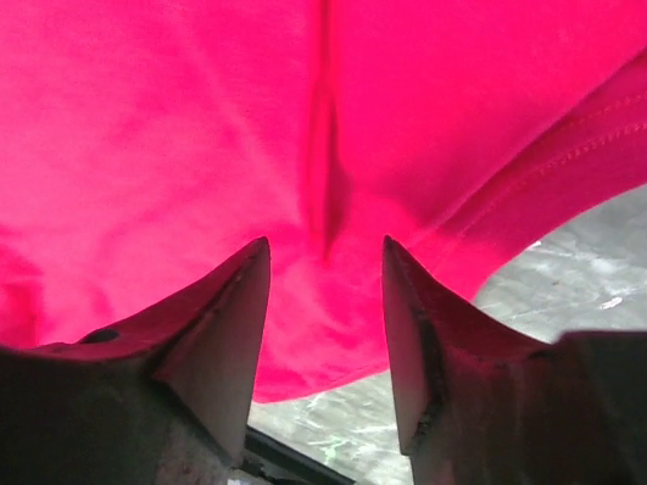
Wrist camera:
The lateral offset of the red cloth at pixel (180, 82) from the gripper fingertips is 5.3 cm to the left.
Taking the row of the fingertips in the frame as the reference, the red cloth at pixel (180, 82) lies above it.
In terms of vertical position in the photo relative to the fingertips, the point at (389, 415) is further down.
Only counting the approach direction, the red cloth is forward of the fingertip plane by 5.8 cm.
